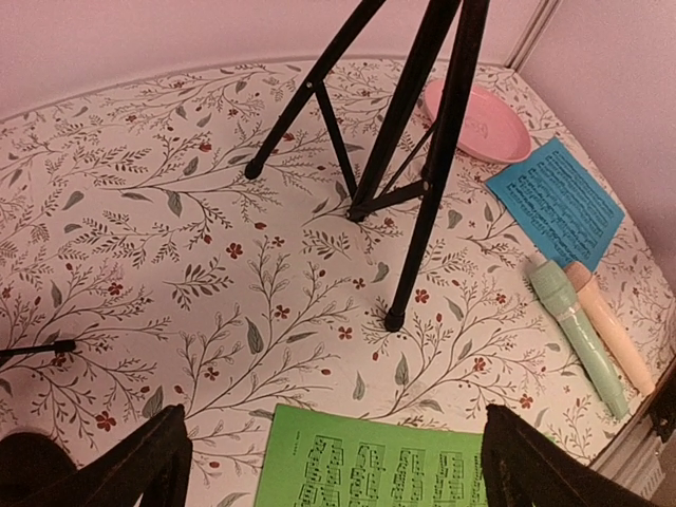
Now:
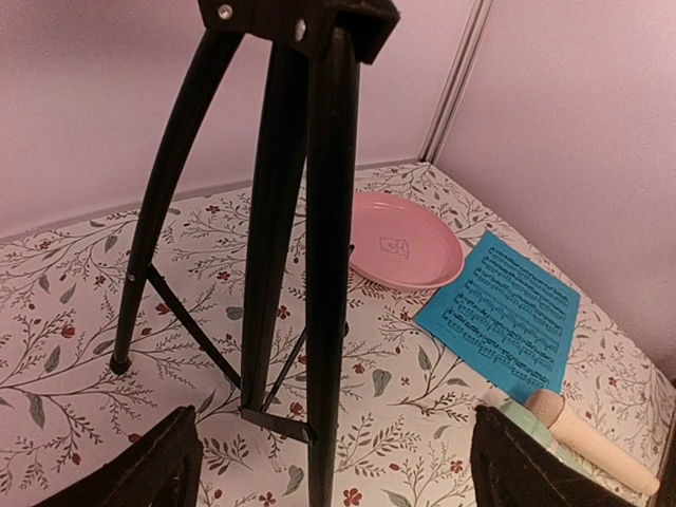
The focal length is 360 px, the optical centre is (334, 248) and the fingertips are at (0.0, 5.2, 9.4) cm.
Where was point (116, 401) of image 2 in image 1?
[247, 198]
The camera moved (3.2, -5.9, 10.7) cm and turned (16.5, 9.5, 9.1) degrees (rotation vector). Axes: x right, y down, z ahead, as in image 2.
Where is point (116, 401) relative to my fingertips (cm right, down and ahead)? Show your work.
Match in image 1: (247, 198)
Lens distortion: too large to triangulate
Depth: about 25.3 cm
Right of the camera: about -18.9 cm
Down from the camera: about 13.3 cm
Offset = (right, down, depth) - fingertips = (-18.9, 13.3, 25.3) - (0.0, 5.2, 9.4) = (-18.9, 8.1, 15.9) cm
Between the fingers? no
